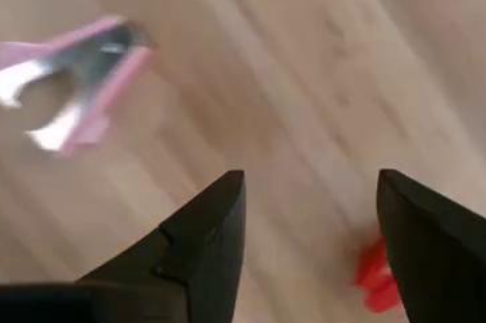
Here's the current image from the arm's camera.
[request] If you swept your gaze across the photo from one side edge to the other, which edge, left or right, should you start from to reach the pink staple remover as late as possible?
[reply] Right.
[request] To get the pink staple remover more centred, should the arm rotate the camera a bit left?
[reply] Yes.
